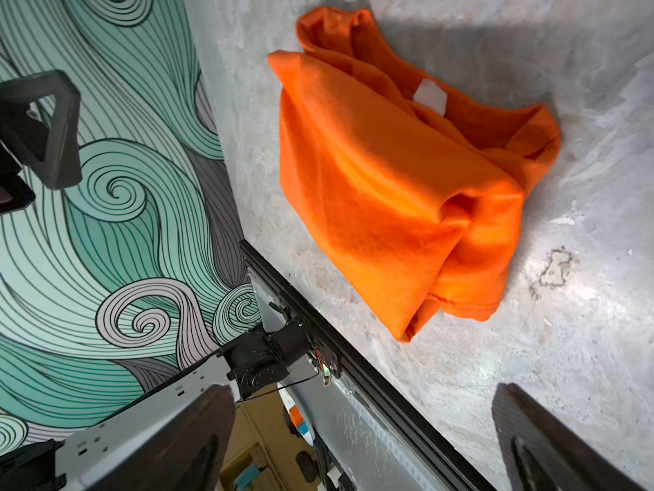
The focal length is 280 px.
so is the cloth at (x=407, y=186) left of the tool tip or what Nope.
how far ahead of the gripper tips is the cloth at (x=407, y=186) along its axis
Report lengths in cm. 6.8cm.
